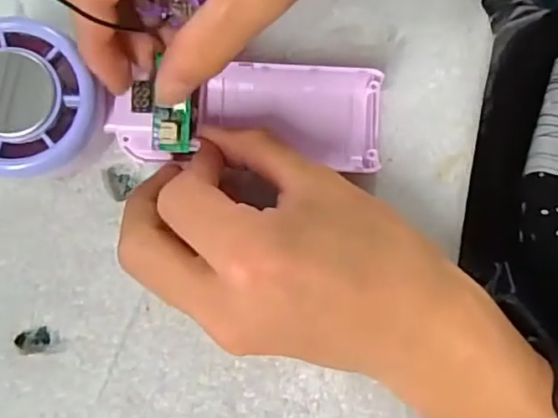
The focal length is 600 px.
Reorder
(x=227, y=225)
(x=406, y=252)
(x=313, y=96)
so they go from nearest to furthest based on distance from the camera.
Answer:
(x=227, y=225)
(x=406, y=252)
(x=313, y=96)

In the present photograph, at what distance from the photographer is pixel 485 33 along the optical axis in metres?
0.255

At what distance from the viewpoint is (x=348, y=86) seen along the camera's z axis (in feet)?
0.809

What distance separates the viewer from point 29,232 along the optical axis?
0.263 m

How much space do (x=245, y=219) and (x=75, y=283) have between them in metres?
0.105

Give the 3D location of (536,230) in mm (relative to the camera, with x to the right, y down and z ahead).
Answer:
(123, 10, 285)

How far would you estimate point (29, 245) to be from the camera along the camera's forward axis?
0.262 meters

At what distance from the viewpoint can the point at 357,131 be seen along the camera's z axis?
0.824 feet

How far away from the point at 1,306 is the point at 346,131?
0.531ft

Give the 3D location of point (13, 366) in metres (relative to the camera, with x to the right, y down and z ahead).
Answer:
(-0.108, 0.064, 0.256)

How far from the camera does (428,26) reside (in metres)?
0.258

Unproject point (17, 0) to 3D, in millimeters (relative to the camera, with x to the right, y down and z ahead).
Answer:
(-120, -96, 273)

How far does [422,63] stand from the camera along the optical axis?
0.842ft

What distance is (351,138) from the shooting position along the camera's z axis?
0.252 meters

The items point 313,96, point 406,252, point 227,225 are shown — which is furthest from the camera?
point 313,96

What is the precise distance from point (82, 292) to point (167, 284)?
74 mm

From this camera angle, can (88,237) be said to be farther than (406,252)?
Yes

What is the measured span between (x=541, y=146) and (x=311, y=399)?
0.177m

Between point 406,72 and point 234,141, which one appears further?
point 406,72

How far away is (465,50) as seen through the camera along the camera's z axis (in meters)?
0.255

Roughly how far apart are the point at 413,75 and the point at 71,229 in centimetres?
16.2

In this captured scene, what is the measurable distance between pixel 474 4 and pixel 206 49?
12.8 cm
